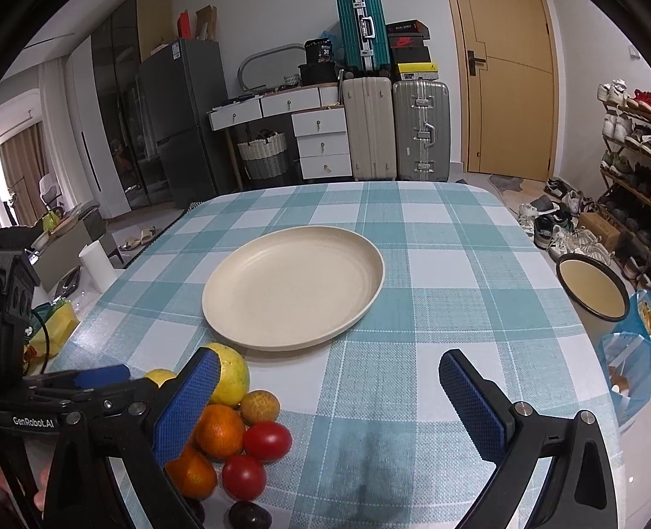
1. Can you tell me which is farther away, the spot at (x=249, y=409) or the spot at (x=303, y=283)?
spot at (x=303, y=283)
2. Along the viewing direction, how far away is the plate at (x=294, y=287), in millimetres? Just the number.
291
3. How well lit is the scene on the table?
Brightly and evenly lit.
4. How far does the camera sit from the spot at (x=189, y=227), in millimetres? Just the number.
507
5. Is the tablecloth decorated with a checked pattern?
Yes, the tablecloth has a checked pattern.
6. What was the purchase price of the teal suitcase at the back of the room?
The photo cannot tell.
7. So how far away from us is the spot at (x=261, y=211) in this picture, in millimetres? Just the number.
503
